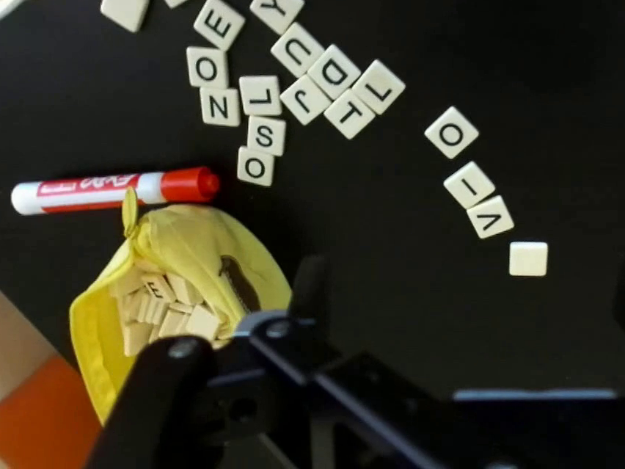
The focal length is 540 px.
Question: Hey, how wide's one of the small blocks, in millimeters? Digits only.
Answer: 19

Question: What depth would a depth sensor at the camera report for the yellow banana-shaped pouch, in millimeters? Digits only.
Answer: 276

